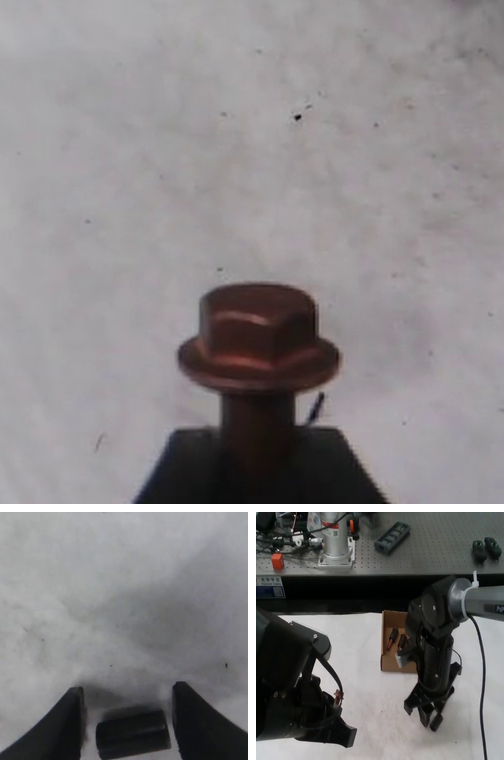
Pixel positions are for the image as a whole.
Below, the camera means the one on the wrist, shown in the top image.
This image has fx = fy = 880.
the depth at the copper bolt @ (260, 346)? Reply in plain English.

Roughly 102 mm from the viewpoint.

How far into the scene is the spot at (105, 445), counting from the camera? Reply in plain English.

261 mm, roughly.

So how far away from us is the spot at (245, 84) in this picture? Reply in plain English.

Maybe 302 mm.

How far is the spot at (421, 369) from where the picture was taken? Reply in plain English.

I'd estimate 279 mm.

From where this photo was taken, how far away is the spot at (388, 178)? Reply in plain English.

298 mm.

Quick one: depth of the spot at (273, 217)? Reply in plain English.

Estimated at 289 mm.

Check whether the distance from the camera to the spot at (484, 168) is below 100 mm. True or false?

False

